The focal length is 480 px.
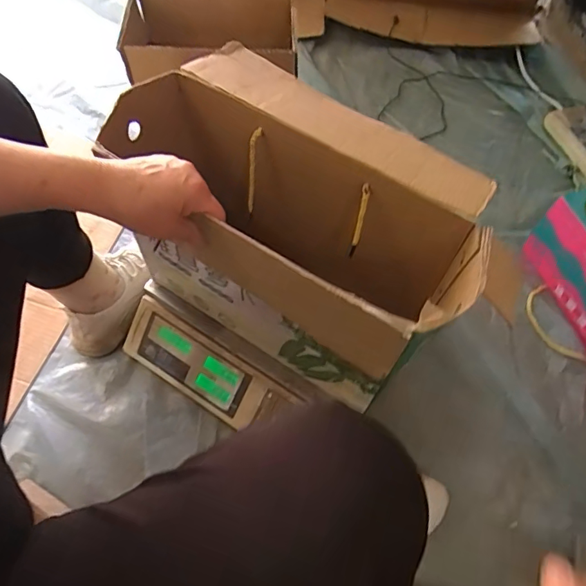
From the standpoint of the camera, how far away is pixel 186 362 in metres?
0.706

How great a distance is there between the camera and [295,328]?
20.28 inches

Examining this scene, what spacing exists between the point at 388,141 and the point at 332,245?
14.7cm

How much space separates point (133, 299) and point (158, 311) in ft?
0.234

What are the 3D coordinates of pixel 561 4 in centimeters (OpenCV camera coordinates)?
(62.0, -66.8, 112.1)

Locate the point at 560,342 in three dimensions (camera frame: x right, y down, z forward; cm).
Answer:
(42.6, 7.8, 77.1)

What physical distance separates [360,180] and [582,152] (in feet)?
2.371

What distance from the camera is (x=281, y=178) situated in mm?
556

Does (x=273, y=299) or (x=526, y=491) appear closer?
(x=273, y=299)

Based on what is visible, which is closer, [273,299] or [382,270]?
[273,299]

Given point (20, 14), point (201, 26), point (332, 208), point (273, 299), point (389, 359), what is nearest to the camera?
point (389, 359)

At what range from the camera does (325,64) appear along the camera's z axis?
43.48 inches

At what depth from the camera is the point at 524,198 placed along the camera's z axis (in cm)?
91.5

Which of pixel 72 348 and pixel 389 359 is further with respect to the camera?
pixel 72 348

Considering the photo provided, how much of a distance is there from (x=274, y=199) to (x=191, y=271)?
132 millimetres

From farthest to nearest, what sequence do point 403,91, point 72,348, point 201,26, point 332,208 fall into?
1. point 403,91
2. point 201,26
3. point 72,348
4. point 332,208

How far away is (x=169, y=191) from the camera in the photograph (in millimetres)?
409

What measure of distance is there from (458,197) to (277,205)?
0.750 feet

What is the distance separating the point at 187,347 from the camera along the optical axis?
2.299 ft

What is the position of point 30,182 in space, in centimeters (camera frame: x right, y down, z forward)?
(-19.6, -8.2, 36.1)

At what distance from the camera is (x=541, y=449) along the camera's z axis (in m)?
0.686

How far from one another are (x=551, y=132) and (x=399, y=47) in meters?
0.396

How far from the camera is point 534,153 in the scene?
97.2cm
